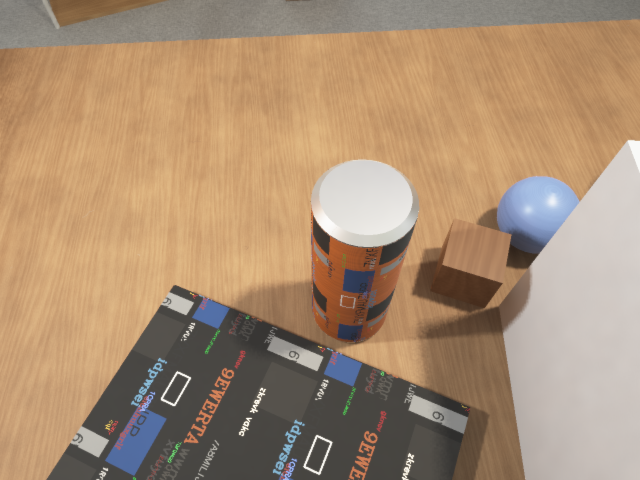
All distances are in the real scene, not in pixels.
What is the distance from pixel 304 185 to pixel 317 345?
0.146 metres

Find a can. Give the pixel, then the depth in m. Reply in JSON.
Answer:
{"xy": [358, 245], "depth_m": 0.224}

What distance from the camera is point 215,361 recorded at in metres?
0.310

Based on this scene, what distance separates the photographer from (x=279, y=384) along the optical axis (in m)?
0.303

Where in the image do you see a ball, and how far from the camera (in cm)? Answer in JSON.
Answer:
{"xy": [535, 211], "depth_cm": 33.3}

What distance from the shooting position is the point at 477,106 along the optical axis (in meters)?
0.459

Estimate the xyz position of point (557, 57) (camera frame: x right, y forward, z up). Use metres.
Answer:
(0.243, 0.498, 0.187)

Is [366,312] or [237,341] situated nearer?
[366,312]

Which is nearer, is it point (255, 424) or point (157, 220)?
point (255, 424)

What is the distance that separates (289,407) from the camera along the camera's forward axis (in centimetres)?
29.6

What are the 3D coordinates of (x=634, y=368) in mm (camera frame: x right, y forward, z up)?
(126, 194, -51)

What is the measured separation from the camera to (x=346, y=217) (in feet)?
0.747

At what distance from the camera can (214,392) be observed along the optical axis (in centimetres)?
30.0

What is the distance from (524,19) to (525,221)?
1814mm

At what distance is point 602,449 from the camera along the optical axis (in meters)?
0.213

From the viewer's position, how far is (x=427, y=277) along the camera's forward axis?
14.27 inches

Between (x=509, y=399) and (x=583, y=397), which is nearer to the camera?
(x=583, y=397)

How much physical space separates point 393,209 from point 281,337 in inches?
5.24

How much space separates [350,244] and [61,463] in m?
0.212
